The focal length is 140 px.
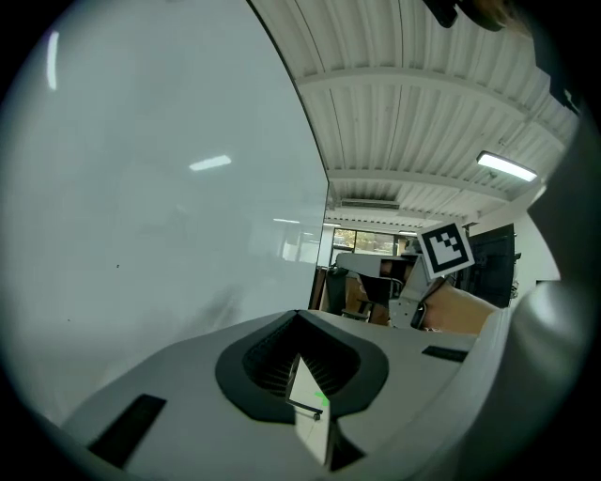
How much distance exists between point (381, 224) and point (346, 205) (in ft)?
6.300

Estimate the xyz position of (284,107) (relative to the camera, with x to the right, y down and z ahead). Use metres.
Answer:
(-0.042, -0.357, 0.305)

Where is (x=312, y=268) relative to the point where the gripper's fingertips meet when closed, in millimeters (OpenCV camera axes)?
(62, 109, 646)

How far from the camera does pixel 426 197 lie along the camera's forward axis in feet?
8.551

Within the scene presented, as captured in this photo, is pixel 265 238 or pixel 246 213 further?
pixel 265 238

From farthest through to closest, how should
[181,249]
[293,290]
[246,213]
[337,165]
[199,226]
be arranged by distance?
[337,165], [293,290], [246,213], [199,226], [181,249]

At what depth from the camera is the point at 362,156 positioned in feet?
6.890

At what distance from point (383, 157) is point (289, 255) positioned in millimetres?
2516

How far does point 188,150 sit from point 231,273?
19.9 cm

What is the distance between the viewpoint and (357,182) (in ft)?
9.539

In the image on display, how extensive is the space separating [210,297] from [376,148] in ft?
8.525

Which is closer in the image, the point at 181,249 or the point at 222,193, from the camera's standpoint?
the point at 181,249

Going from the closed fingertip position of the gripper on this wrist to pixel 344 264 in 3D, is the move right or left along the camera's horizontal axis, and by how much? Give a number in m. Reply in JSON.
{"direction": "right", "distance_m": 0.064}

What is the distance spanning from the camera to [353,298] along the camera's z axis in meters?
1.914

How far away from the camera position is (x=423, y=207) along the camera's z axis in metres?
3.044

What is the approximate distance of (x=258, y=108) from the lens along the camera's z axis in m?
0.224

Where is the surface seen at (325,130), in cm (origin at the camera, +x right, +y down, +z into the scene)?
(37.5, -156.2, 173.8)

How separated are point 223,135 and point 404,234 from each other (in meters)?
5.427

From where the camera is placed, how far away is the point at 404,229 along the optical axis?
4.118 m

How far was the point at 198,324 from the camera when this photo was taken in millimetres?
167

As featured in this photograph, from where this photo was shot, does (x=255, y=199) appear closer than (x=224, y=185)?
No

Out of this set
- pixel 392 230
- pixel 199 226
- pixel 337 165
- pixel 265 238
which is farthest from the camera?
pixel 392 230

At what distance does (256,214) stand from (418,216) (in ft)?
15.168

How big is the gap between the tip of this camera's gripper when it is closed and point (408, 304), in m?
0.144

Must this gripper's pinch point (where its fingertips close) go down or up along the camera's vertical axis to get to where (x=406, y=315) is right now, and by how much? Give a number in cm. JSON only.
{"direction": "down", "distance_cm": 4.9}

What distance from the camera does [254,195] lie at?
26.6 centimetres

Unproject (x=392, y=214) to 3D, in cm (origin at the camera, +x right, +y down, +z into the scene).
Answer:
(229.8, -58.8, 313.5)
